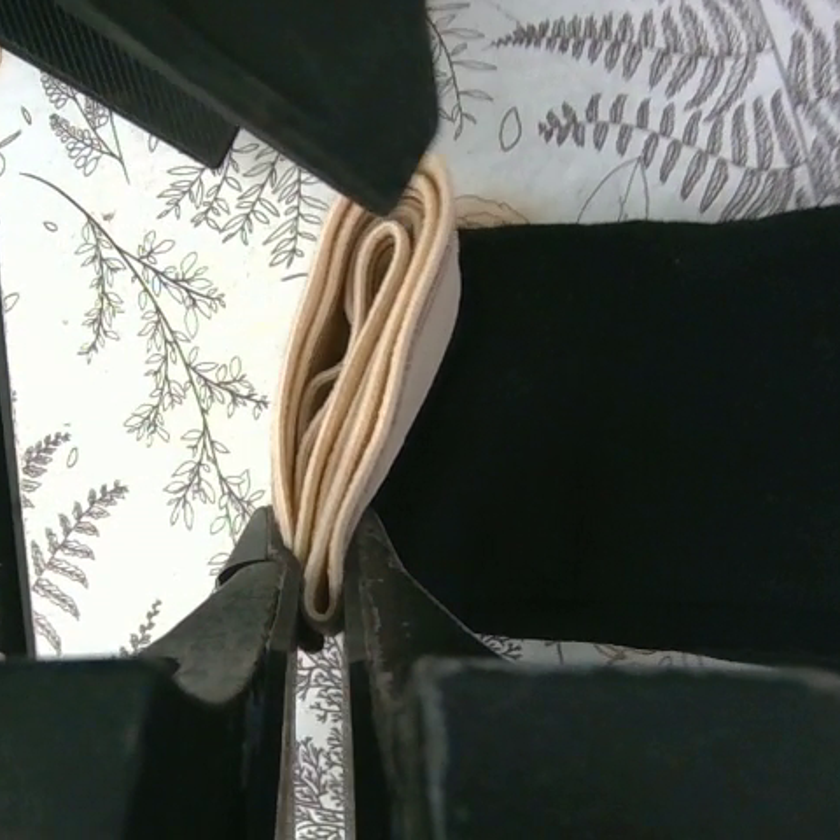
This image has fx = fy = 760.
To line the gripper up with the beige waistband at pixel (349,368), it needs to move 4mm right.
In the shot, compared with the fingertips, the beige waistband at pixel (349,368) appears higher.
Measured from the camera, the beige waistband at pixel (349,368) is 116mm away.
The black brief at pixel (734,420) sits 146mm from the camera.
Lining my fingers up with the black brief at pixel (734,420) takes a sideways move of 80mm right.
